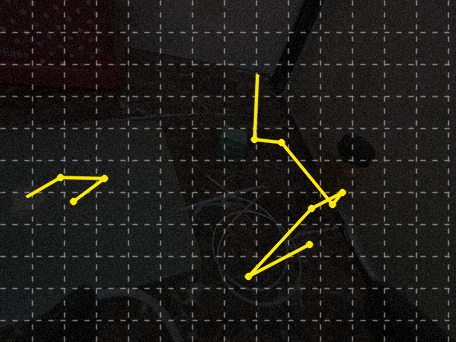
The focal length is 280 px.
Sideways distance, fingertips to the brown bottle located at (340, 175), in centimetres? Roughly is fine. right: 13
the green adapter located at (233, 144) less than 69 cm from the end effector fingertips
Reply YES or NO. YES
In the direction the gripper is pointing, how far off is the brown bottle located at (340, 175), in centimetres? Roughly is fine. 23
